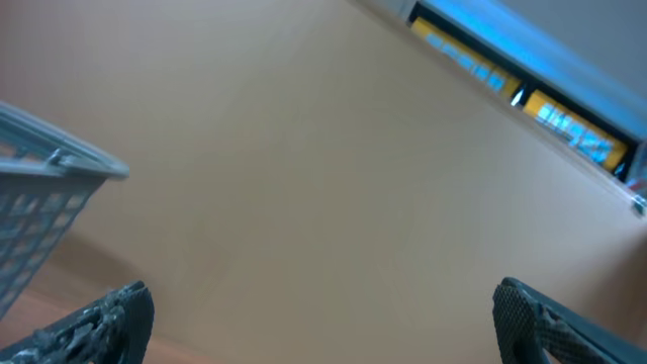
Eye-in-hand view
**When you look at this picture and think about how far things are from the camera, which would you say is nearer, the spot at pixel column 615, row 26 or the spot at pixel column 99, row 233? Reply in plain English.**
The spot at pixel column 99, row 233 is closest.

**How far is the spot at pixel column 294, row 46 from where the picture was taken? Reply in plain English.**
The camera is 63.0 centimeters from the spot at pixel column 294, row 46.

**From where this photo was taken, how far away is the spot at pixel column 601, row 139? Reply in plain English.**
That's 245.8 centimeters.

